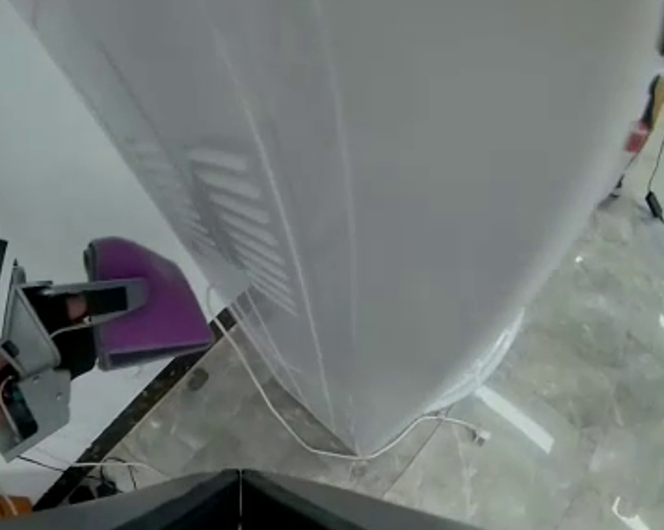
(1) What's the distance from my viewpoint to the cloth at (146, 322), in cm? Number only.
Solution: 20.8
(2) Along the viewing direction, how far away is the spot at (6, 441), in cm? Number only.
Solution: 7.8
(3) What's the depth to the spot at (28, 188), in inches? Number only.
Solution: 10.1
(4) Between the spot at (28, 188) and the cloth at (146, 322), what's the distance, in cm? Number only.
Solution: 31.3
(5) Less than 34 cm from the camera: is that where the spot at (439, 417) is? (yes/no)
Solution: No
